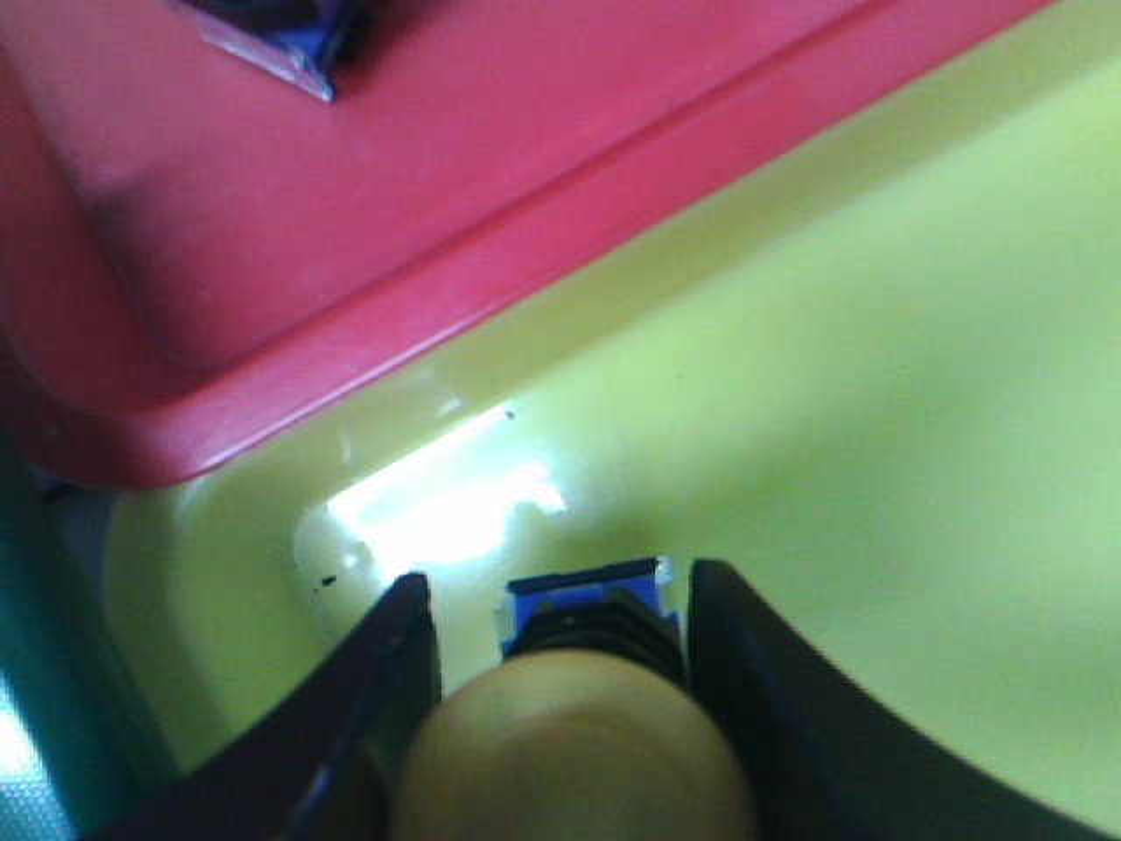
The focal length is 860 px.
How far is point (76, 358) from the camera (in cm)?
16.3
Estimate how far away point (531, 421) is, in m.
0.183
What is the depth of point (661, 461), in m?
0.180
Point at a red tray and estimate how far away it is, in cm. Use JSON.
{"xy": [352, 230], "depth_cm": 18.6}
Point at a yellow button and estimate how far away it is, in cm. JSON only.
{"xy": [570, 756], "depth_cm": 8.1}
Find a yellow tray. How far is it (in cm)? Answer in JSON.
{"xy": [876, 440], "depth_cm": 17.7}
